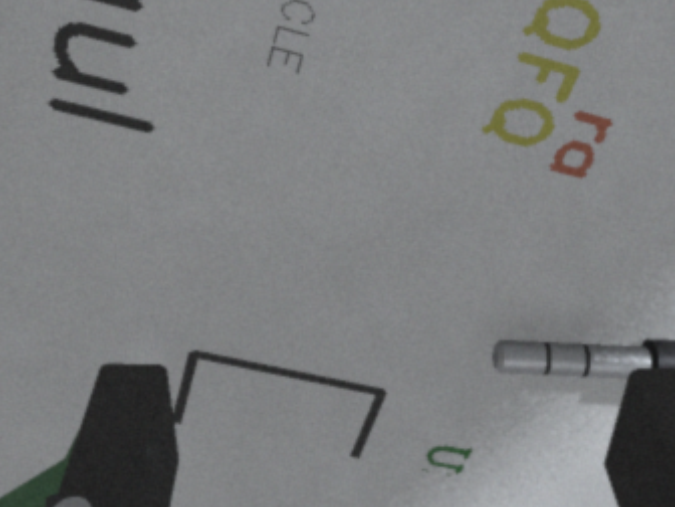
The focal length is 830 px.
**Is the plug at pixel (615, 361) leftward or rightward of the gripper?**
right

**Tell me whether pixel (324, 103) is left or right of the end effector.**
left

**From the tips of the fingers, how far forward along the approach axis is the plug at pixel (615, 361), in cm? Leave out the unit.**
3.0

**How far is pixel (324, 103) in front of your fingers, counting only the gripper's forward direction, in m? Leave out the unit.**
0.038

